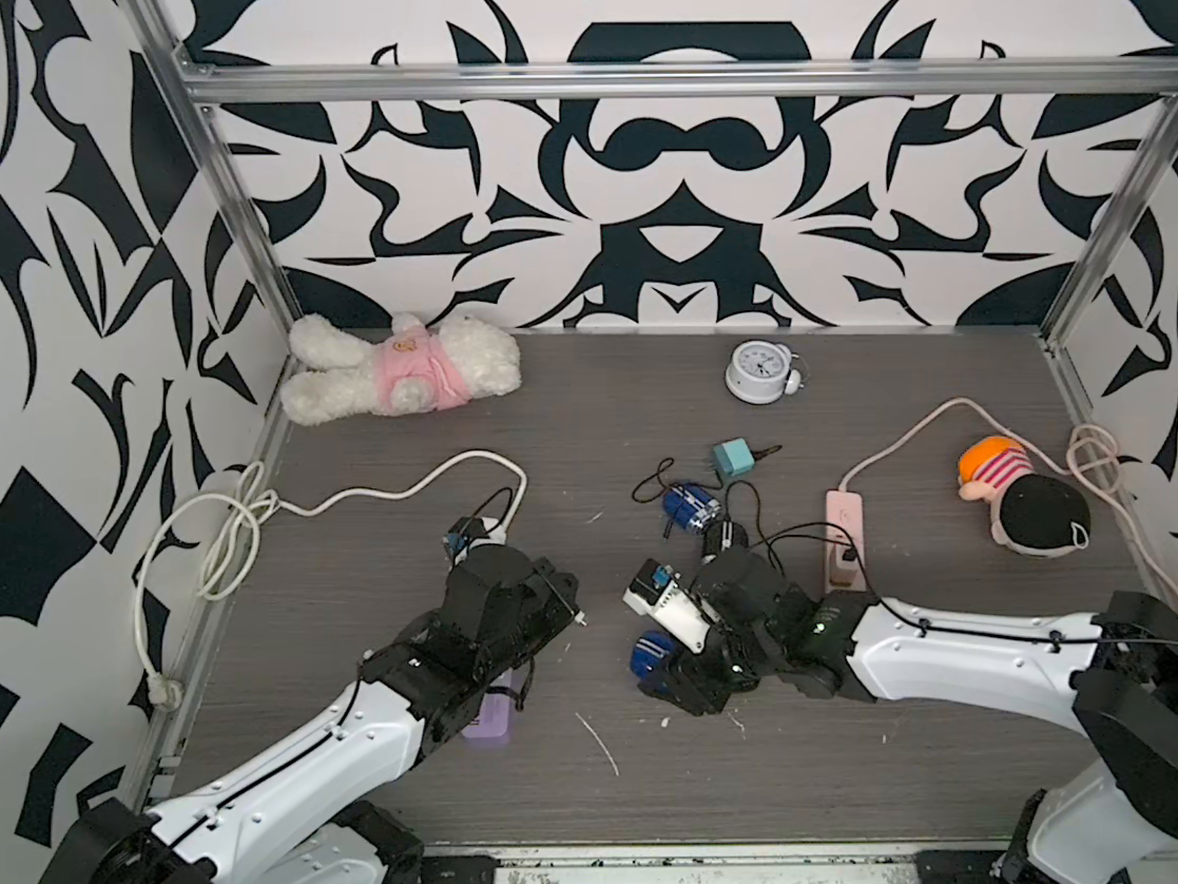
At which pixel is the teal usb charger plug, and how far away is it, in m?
(735, 456), 1.043 m
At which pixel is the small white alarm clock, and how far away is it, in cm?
(757, 370), 112.6 cm
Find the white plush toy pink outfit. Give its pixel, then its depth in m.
(336, 376), 1.033 m
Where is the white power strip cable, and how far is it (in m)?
(161, 690), 0.889 m
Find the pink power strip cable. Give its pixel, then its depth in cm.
(1093, 453), 113.3 cm
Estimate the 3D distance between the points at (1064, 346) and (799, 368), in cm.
45.8
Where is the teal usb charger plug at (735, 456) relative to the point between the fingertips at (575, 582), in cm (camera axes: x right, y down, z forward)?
19.3, -12.6, 18.5
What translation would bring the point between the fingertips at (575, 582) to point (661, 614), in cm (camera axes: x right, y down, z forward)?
9.1, 1.1, -9.2
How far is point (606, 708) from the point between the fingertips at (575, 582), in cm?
14.3
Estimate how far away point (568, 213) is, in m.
1.106
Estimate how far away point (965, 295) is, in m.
1.215
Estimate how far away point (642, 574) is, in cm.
75.9
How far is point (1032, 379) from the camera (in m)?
1.209
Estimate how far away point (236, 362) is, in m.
1.097
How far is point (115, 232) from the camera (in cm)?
84.0
